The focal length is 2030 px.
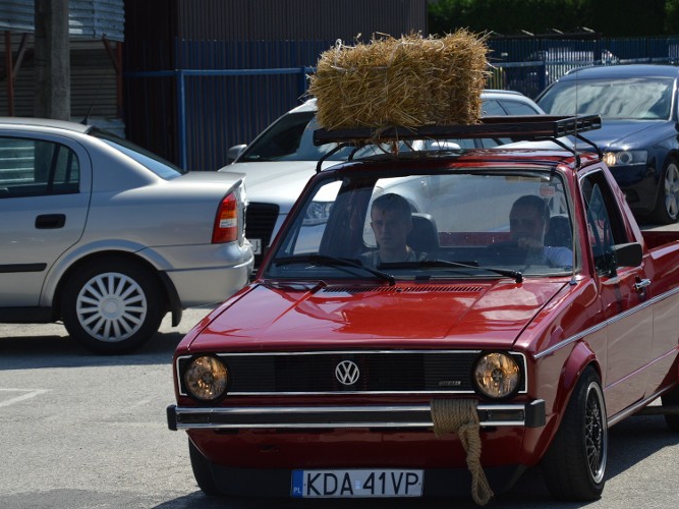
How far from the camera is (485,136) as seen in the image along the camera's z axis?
31.7ft

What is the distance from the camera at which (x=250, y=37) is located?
106 feet

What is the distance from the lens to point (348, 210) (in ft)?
32.0

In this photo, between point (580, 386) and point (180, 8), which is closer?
point (580, 386)

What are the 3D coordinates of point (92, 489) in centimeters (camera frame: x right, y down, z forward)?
(-113, 107, 923)

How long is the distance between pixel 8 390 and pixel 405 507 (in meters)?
5.18

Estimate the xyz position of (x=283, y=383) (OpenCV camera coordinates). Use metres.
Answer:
(-0.22, 0.51, 8.08)

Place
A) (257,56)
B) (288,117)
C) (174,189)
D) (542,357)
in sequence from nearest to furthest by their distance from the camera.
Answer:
(542,357) < (174,189) < (288,117) < (257,56)

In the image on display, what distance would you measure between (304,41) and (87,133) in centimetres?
1662

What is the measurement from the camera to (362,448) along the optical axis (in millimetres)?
8004

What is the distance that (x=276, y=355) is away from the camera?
8086mm

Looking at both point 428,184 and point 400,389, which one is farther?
point 428,184

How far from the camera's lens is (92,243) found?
14534 millimetres

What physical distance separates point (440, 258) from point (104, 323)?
578 centimetres

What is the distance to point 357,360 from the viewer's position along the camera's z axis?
7967 mm

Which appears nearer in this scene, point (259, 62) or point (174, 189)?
point (174, 189)

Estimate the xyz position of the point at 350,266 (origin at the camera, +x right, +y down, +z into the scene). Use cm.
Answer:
(5, 5, 928)

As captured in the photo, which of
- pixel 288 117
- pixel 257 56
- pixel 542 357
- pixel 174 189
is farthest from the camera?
pixel 257 56

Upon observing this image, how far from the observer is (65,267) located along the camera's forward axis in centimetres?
1454

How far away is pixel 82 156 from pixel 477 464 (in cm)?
754

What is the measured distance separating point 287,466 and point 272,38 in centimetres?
2511

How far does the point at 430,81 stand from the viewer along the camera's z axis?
32.4ft

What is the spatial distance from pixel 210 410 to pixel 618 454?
2.57 m
